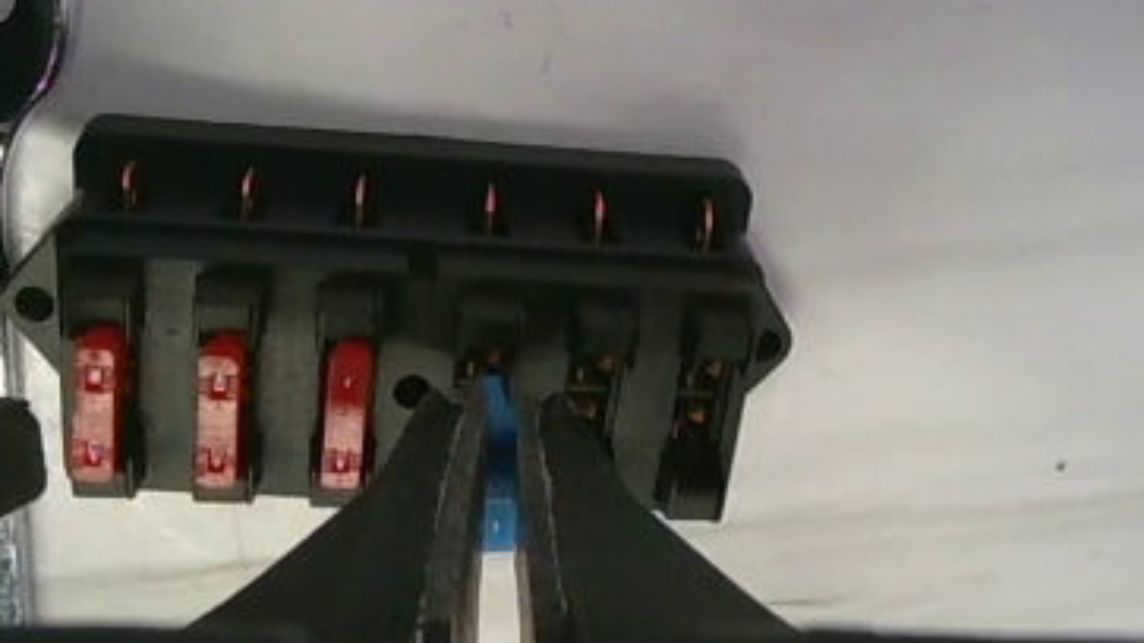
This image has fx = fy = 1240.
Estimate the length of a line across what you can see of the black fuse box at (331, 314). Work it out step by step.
Real size ≈ 11.0 cm
Edge pixels: (10, 302), (788, 333)
Size in pixels = √((788 - 10)² + (333 - 302)²) = 779 px
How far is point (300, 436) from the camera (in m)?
0.16
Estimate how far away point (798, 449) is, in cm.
20.6
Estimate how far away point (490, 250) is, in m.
0.16
